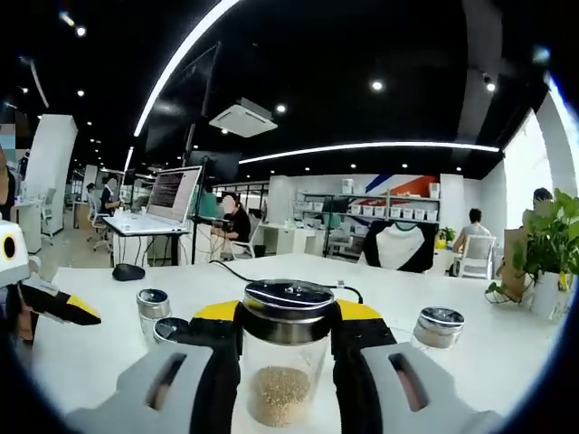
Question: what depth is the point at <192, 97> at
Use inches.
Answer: 20.5 in.

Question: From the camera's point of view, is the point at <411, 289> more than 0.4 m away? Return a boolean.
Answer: true

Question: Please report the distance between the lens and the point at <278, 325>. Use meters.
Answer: 0.082 m.

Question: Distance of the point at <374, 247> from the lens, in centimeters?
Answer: It's roughly 105.1 cm from the lens.

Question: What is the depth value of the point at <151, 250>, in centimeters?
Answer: Around 165.3 cm.

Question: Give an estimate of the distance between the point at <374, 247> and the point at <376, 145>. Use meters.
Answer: They're about 2.956 m apart.

